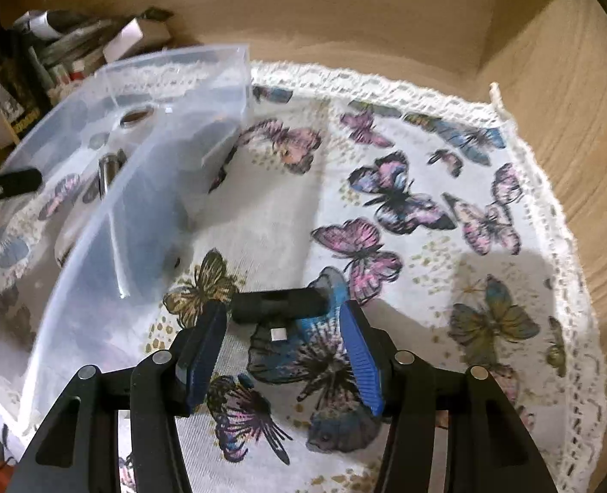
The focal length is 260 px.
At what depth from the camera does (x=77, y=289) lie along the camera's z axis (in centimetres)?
6.5

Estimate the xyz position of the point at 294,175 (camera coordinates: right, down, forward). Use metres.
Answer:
(-0.006, -0.050, 0.184)

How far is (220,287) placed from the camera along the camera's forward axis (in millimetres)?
135

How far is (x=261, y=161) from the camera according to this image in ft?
0.62

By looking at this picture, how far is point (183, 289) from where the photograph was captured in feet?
0.43

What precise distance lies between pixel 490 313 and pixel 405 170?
124 millimetres

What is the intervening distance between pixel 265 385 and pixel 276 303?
41 millimetres

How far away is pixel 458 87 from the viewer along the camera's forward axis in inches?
10.71

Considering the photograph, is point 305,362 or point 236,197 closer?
point 305,362

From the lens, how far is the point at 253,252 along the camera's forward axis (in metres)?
0.15

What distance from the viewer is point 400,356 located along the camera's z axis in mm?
78

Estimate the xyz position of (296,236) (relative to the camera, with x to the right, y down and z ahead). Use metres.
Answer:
(-0.004, -0.006, 0.156)

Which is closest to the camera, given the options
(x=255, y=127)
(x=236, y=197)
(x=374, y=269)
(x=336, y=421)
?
(x=336, y=421)

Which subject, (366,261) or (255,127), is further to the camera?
(255,127)

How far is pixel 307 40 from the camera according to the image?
26.5 cm

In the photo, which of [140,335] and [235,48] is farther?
[235,48]

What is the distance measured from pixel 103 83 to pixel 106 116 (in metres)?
0.07

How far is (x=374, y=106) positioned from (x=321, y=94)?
56 mm

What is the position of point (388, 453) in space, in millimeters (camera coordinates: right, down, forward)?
(21, 48, 46)

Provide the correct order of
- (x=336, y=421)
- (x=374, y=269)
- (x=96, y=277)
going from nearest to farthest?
1. (x=96, y=277)
2. (x=336, y=421)
3. (x=374, y=269)

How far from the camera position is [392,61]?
270 mm

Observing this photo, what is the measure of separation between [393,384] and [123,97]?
368 millimetres

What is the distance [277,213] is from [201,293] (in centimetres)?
6.8
